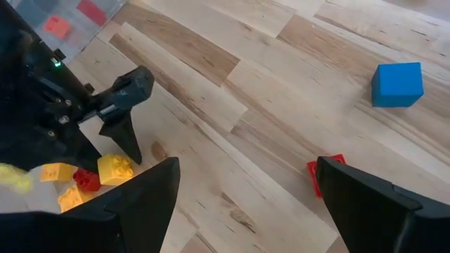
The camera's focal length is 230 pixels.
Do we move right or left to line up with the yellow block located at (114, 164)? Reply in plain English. Aligning the TCP with the yellow block located at (114, 164) requires a shift to the left.
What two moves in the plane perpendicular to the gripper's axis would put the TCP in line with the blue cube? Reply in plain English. Lining the jaws up with the blue cube requires a translation of 12.9 cm right and 2.3 cm up.
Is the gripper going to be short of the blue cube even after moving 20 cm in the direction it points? no
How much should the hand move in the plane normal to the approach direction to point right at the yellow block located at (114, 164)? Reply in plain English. The sideways and vertical offset from the gripper's axis to the yellow block located at (114, 164) is 14.6 cm left and 8.1 cm down.
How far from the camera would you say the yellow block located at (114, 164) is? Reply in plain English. The yellow block located at (114, 164) sits 26.9 cm from the camera.
